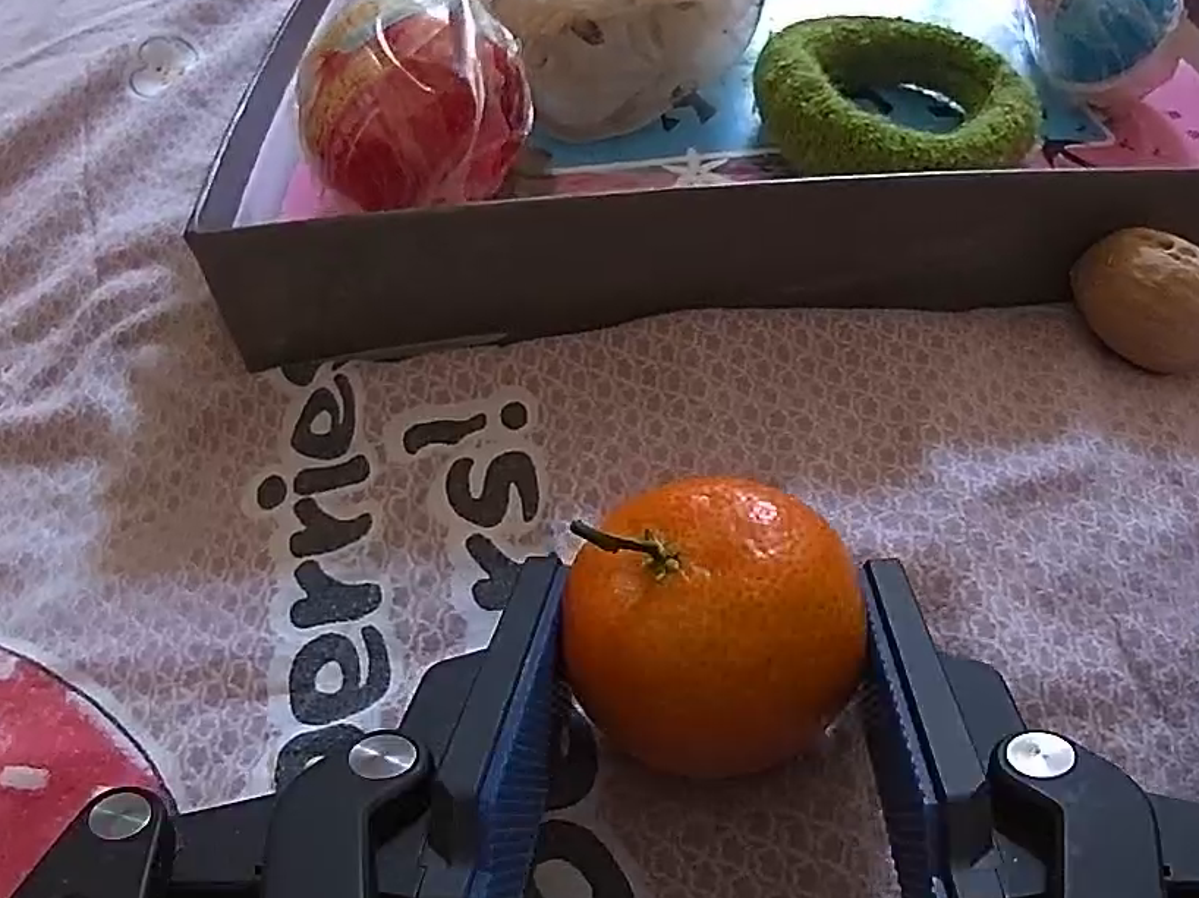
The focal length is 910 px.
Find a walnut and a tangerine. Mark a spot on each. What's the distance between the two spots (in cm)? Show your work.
Walnut: pixel (1151, 299), depth ≈ 16.5 cm
Tangerine: pixel (716, 624), depth ≈ 9.7 cm
Difference across the image ≈ 9.5 cm
Depth difference = 16.5 - 9.7 = 6.8 cm
Distance = sqrt(difference across the image^2 + depth difference^2) = sqrt(9.5^2 + 6.8^2) = 11.7 cm
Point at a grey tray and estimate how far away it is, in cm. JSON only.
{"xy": [738, 262], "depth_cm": 17.4}
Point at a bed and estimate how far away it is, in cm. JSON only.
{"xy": [5, 284], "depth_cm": 18.0}
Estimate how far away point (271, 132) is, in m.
0.201
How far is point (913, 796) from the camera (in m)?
0.079
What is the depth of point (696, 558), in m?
0.102
